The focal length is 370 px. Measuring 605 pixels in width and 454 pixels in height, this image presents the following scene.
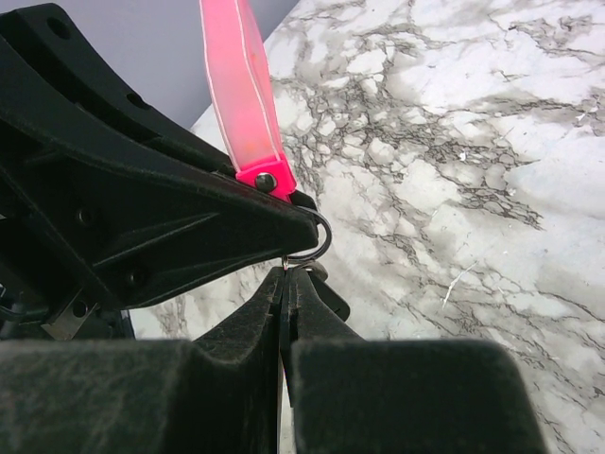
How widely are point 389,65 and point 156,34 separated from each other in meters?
0.395

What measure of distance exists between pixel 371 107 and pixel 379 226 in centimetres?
15.3

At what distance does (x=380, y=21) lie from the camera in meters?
0.476

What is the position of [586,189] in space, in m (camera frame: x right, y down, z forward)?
(0.195, -0.027, 0.254)

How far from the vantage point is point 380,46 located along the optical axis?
1.483 ft

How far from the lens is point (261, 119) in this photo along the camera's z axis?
0.126 m

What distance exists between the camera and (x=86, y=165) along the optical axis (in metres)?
0.119

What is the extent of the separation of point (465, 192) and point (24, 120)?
292 mm

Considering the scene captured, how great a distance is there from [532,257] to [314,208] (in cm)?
19.2

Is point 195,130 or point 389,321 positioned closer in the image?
point 389,321

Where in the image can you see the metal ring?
(318, 242)

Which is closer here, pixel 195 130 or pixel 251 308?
pixel 251 308

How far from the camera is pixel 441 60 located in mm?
384

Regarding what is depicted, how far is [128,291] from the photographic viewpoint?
14.1cm

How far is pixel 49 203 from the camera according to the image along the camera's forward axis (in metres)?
0.117

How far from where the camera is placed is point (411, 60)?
1.345 ft

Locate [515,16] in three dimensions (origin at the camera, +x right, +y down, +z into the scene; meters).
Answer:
(0.204, -0.205, 0.355)

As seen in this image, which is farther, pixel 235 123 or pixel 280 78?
pixel 280 78
